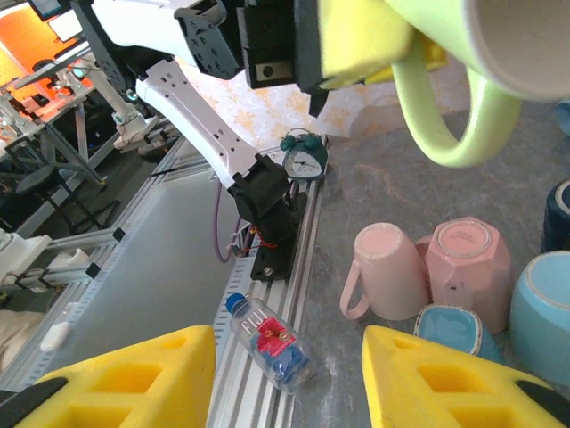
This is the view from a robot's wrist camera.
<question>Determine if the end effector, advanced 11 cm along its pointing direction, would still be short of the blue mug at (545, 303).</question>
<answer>Yes</answer>
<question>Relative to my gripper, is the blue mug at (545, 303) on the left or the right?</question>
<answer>right</answer>
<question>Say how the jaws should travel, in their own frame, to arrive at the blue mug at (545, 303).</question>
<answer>19.9 cm right, 10.9 cm down, 14.0 cm forward</answer>
